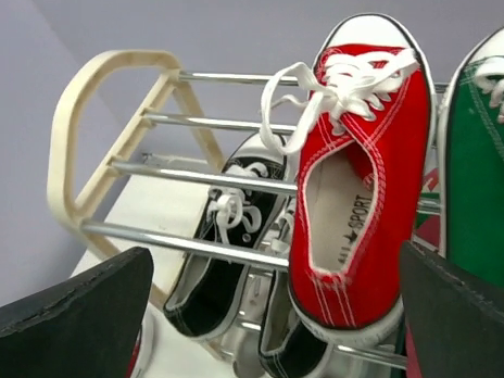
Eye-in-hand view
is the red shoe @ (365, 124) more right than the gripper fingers Yes
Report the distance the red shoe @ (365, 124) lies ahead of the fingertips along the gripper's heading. 93mm
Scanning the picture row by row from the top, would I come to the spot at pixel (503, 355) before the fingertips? No
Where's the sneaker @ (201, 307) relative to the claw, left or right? Left
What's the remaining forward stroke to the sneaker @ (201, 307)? 87mm
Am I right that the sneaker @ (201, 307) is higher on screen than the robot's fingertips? No
